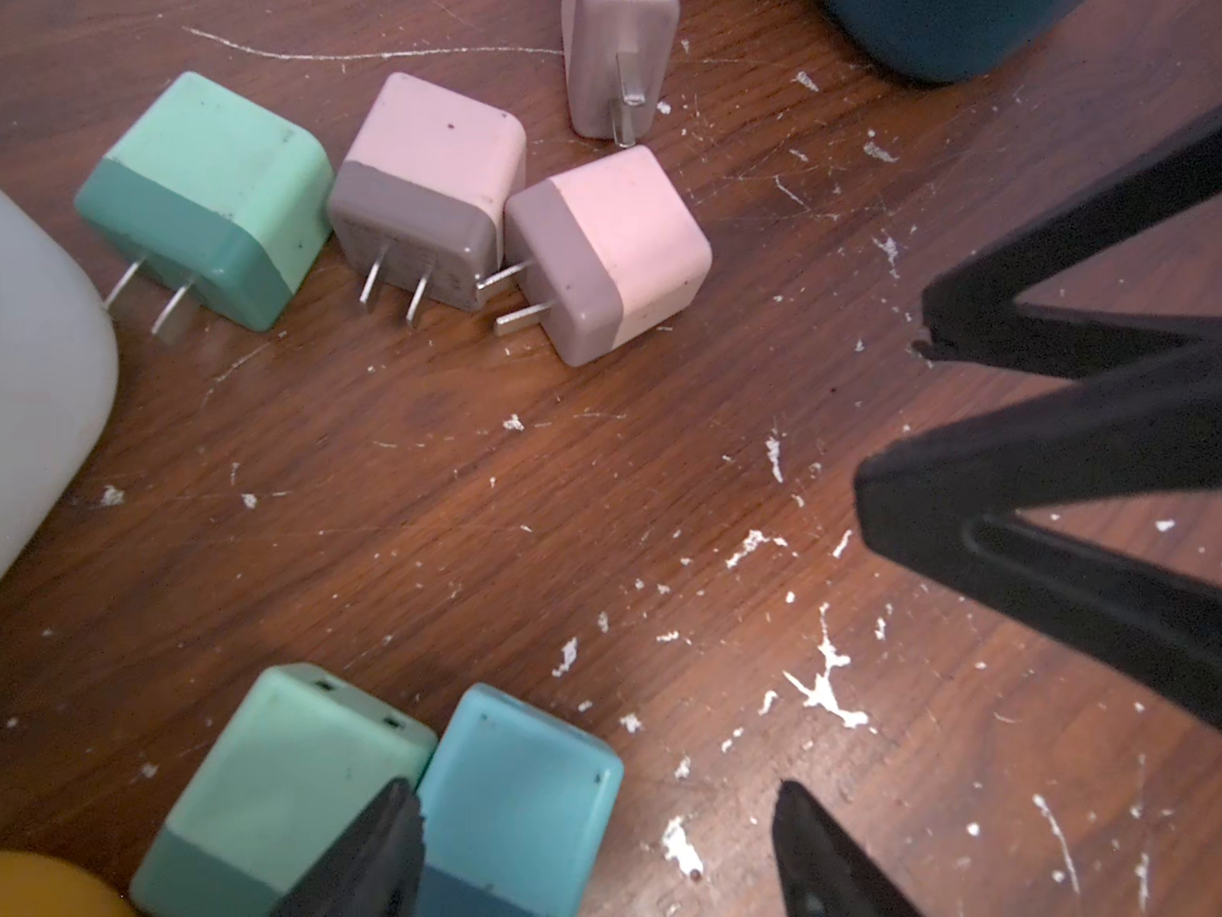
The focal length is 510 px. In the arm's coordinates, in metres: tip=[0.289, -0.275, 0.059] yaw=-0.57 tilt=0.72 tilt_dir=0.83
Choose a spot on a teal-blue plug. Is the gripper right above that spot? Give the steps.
Teal-blue plug: at (513, 792)
Going straight down, the gripper lands at: (577, 768)
Offset right in the picture: about -0.014 m
Offset up in the picture: about -0.004 m
Picture right, in the arm's axes = (cos(yaw), sin(yaw)) = (cos(-0.57), sin(-0.57)) = (0.842, -0.540)
Picture up, in the arm's axes = (-sin(yaw), cos(yaw)) = (0.540, 0.842)
Move = offset right * picture right + offset up * picture up = -0.014 * (0.842, -0.540) + (-0.004) * (0.540, 0.842) = (-0.014, 0.004) m
New position = tip + move = (0.289, -0.275) + (-0.014, 0.004) = (0.275, -0.271) m
Distance to move = sqrt((-0.014)^2 + 0.004^2) = 0.015 m
Lined up (within 0.02 m)? 0.015 < 0.02, so yes
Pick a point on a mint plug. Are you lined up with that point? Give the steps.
Mint plug: at (211, 200)
Going straight down, the gripper lands at: (577, 768)
Offset right in the picture: about -0.090 m
Offset up in the picture: about 0.122 m
Picture right, in the arm's axes = (cos(yaw), sin(yaw)) = (cos(-0.57), sin(-0.57)) = (0.842, -0.540)
Picture up, in the arm's axes = (-sin(yaw), cos(yaw)) = (0.540, 0.842)
Move = offset right * picture right + offset up * picture up = -0.090 * (0.842, -0.540) + 0.122 * (0.540, 0.842) = (-0.010, 0.151) m
New position = tip + move = (0.289, -0.275) + (-0.010, 0.151) = (0.279, -0.124) m
Distance to move = sqrt((-0.010)^2 + 0.151^2) = 0.151 m
Lined up (within 0.02 m)? 0.151 >= 0.02, so no
